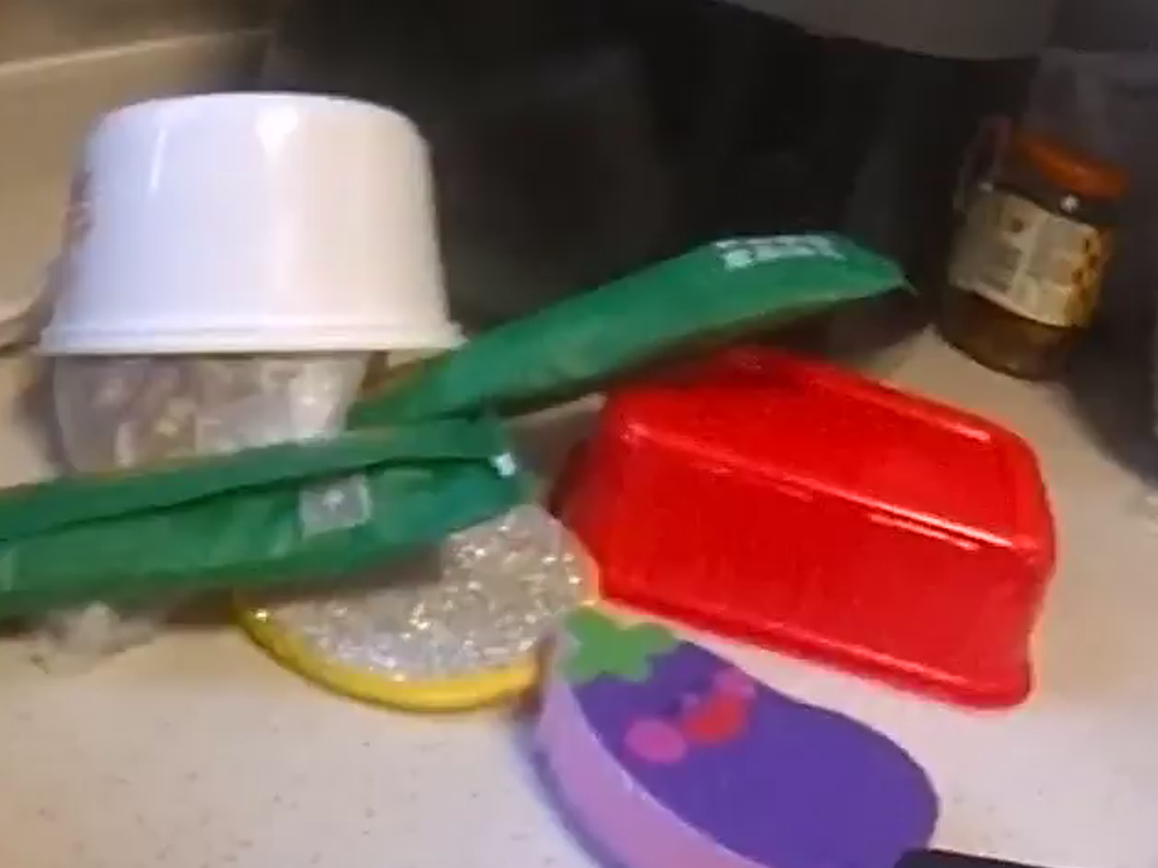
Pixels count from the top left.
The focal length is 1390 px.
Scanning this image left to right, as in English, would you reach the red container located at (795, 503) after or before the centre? After.
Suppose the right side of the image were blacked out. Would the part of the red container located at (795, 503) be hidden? Yes.
